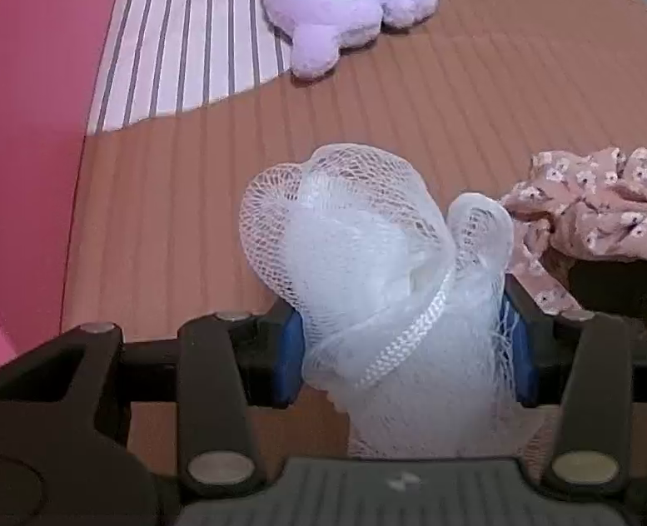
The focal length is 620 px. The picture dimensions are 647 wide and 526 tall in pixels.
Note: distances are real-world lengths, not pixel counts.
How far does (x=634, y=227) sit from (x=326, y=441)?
0.364 ft

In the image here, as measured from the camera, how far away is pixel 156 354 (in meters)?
0.100

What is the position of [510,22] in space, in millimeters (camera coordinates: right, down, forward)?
(115, -146, 349)

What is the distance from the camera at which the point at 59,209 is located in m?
0.212

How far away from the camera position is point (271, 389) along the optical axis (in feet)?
0.359

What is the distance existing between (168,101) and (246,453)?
23.9 centimetres

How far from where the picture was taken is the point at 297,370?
12.1 cm

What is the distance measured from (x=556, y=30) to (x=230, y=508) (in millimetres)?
375

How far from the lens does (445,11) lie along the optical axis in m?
0.351

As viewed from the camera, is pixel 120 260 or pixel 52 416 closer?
pixel 52 416

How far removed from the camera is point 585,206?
0.172m

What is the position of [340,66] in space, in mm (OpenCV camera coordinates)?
(8, -100, 307)

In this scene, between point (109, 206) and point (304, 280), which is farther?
point (109, 206)

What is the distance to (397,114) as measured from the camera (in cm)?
28.8

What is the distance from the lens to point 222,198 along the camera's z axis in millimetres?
246

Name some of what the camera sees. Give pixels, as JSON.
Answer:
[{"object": "white mesh bath pouf", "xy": [375, 261]}]

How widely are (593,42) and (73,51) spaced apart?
0.310m

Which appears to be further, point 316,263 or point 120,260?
point 120,260
